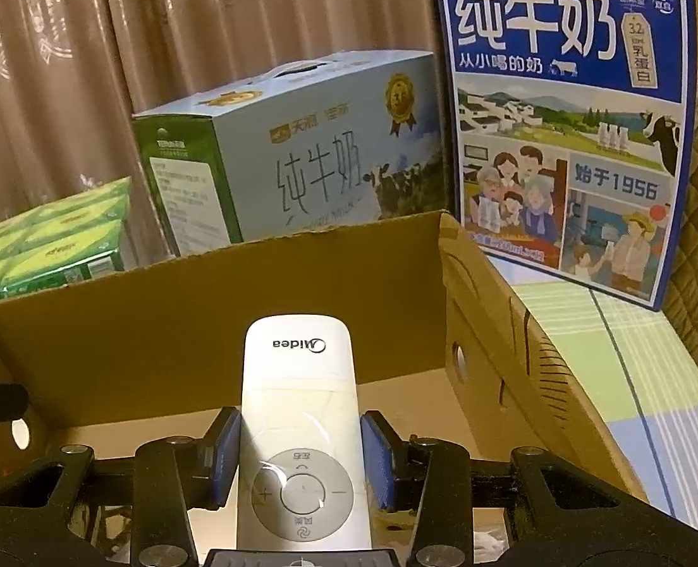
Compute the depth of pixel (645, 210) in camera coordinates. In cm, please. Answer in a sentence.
Relative to the camera, pixel (645, 210) sits at a depth of 33.8 cm.
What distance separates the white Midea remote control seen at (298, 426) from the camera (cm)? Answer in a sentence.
Relative to the camera, the white Midea remote control seen at (298, 426) sits at a depth of 13.7 cm.
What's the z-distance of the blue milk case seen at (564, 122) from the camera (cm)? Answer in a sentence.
The camera's distance to the blue milk case seen at (564, 122) comes out to 35.3 cm.
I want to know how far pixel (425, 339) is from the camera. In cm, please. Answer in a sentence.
From where the picture was taken, pixel (425, 339) is about 33.4 cm away.
